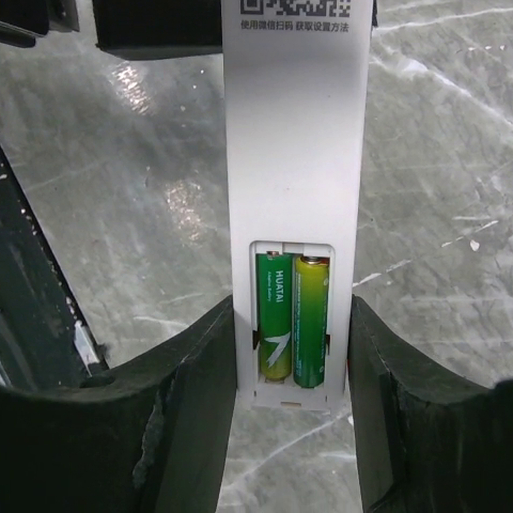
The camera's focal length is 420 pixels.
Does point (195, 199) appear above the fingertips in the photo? Yes.
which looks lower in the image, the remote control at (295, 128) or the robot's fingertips The robot's fingertips.
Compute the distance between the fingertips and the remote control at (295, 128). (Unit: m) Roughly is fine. About 0.07 meters.
